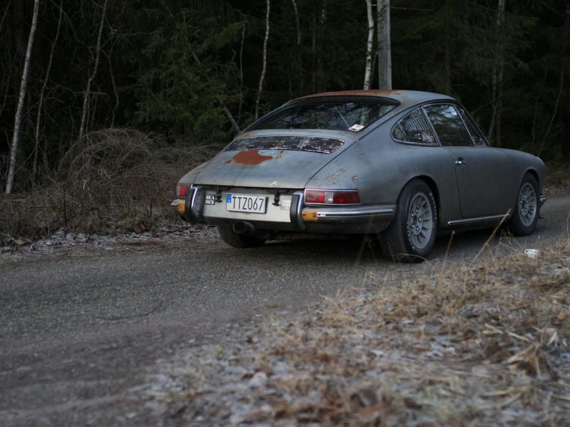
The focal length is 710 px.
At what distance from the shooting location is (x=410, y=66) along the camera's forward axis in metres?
18.3

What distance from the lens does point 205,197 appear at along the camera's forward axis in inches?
245

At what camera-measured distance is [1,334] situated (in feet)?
14.1

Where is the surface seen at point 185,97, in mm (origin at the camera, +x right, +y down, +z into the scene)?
(-1859, -2164, 13325)

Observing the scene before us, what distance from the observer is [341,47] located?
607 inches

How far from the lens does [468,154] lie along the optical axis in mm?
7081

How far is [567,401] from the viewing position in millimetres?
3134

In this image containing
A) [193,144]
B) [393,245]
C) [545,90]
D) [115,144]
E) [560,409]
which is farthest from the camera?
[545,90]

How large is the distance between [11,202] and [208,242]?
103 inches

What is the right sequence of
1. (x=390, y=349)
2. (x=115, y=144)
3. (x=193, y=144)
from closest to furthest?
(x=390, y=349)
(x=115, y=144)
(x=193, y=144)

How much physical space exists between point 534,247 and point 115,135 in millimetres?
5806

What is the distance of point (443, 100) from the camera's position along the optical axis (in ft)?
24.0

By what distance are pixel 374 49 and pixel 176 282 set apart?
10.7 metres

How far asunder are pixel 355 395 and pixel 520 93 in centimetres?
2056

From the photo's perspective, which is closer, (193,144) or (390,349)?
(390,349)

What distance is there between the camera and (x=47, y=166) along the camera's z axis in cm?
925

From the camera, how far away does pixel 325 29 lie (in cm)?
1528

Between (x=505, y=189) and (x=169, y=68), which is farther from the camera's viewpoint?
(x=169, y=68)

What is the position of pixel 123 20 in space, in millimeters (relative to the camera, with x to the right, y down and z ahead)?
(-3413, -4076, 15095)

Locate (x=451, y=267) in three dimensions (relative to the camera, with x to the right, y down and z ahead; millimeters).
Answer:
(1372, 444, 5836)

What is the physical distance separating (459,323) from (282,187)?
217 centimetres

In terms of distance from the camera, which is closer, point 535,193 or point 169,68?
point 535,193

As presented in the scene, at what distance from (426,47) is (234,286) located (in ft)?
47.8
